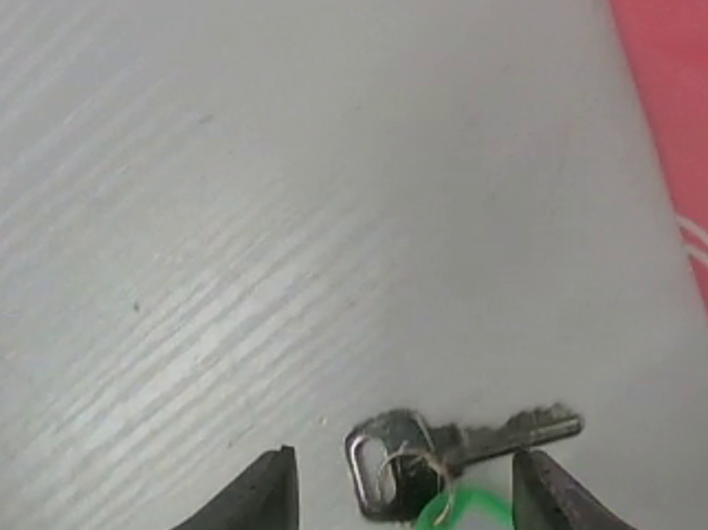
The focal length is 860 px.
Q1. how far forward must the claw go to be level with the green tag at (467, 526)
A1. Roughly 1.2 centimetres.

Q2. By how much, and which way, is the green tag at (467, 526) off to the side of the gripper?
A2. My estimate is 1.3 centimetres to the right.

